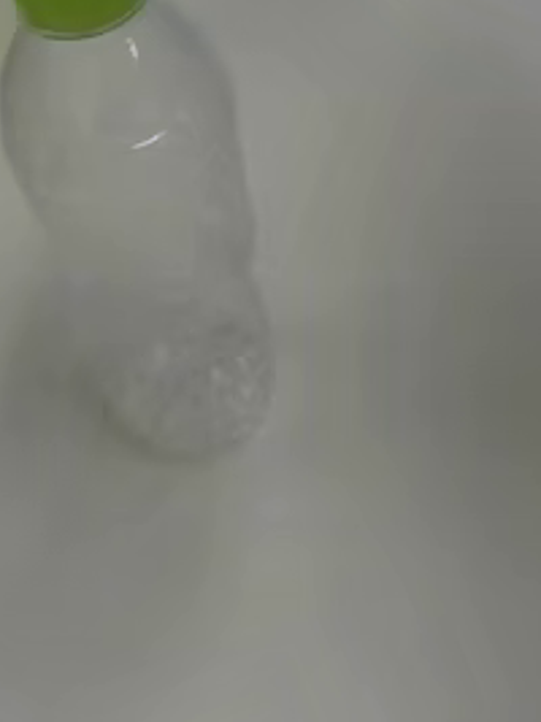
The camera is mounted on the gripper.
Nearer to camera: the spot at (85,561), or the bottle seen at (142,228)?
The bottle seen at (142,228)
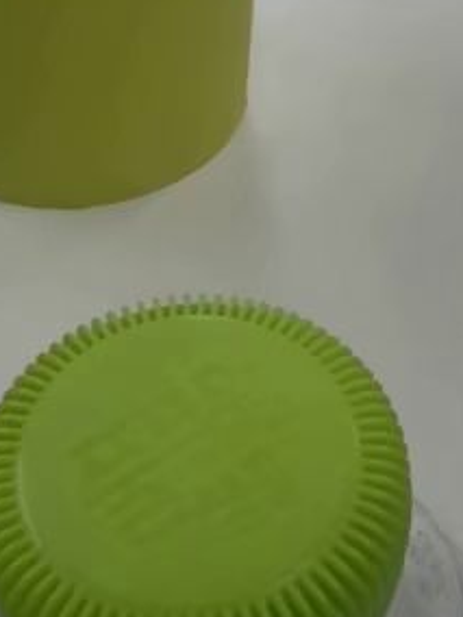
Nearer to camera: the spot at (424,485), or the spot at (372,207)?
The spot at (424,485)
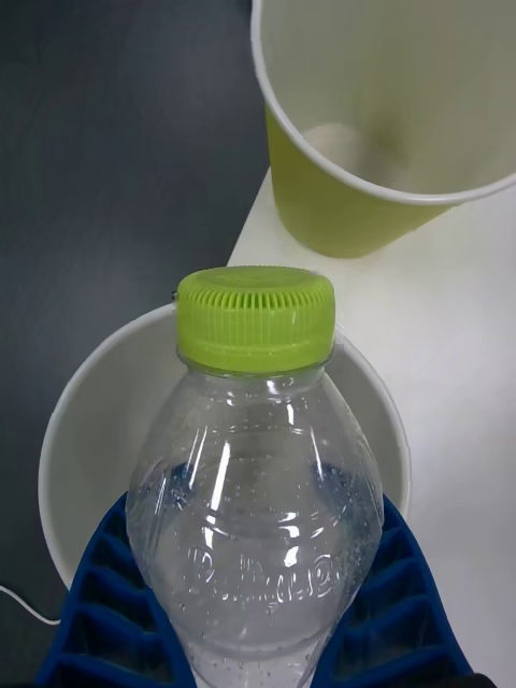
Nearer to camera: the spot at (291,71), or the green bin seen at (376,128)?
The spot at (291,71)
